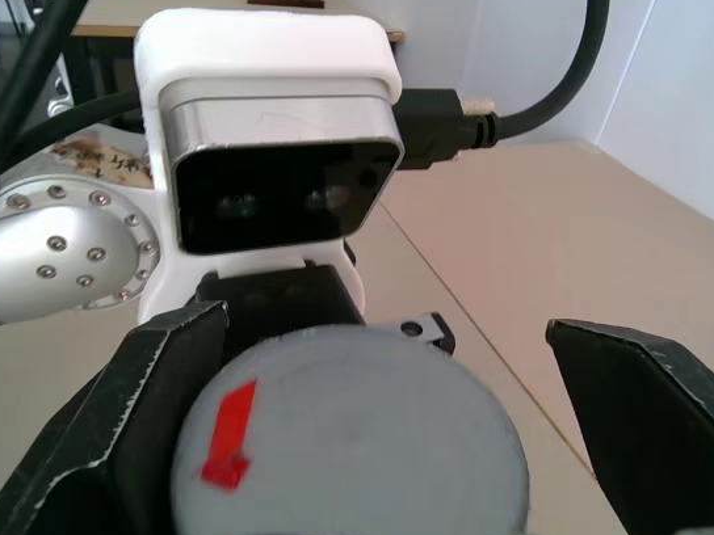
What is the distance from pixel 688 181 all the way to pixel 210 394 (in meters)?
0.777

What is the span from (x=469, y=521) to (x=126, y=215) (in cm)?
15.7

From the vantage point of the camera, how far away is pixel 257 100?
9.1 cm

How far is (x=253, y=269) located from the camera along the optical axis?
13.6 centimetres

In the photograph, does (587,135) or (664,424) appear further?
(587,135)

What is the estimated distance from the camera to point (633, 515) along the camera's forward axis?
7.5 centimetres

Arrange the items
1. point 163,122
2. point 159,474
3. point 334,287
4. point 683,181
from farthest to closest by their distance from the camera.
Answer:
point 683,181 → point 334,287 → point 163,122 → point 159,474

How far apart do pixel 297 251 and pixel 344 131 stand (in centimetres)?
4.8

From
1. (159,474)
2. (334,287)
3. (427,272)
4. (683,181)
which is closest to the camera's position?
(159,474)

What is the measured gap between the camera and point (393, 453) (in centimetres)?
7.2

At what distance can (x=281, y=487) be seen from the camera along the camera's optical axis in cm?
6.7

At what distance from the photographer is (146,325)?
0.250 ft

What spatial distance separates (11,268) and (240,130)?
128 millimetres

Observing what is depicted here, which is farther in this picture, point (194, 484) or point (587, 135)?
point (587, 135)

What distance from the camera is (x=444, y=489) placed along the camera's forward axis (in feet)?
0.225

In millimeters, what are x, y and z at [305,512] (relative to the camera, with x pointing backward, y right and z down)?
(-64, -6, 31)

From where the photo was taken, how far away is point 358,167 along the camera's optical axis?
4.12 inches

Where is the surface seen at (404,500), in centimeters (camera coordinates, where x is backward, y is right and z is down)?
(-6.7, 0.6, 3.0)

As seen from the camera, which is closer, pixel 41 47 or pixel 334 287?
pixel 41 47

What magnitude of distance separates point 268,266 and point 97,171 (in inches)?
3.24

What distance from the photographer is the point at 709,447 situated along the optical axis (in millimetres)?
62

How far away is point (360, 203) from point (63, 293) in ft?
0.410

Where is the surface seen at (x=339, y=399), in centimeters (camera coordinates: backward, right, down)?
(-7.7, -0.3, 2.0)
